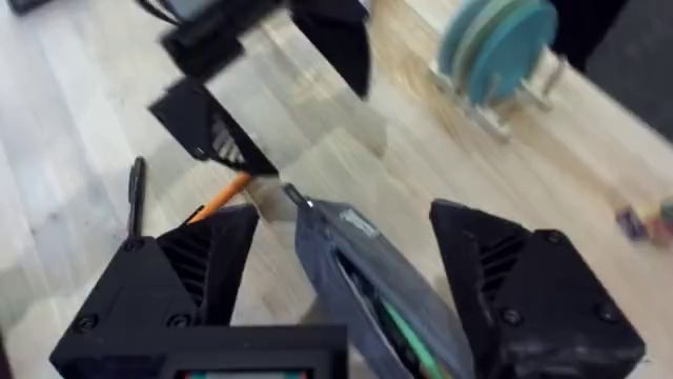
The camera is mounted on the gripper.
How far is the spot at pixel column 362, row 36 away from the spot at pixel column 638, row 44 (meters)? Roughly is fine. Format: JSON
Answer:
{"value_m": 1.73}
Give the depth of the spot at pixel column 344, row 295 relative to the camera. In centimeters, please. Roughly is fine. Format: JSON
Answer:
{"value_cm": 31}
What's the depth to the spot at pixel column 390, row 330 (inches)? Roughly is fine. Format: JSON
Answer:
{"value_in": 11}
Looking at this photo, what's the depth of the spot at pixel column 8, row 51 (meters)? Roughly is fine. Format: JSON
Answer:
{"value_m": 0.56}
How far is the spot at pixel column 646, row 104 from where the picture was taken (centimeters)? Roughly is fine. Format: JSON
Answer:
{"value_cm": 140}
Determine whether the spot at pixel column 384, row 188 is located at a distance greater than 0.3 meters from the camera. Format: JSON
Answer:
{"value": true}
